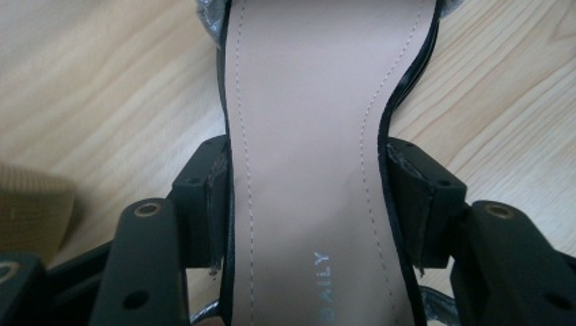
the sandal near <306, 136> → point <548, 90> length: 12.6cm
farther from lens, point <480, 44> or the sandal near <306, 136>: point <480, 44>
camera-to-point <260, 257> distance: 8.7cm
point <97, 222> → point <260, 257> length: 8.1cm
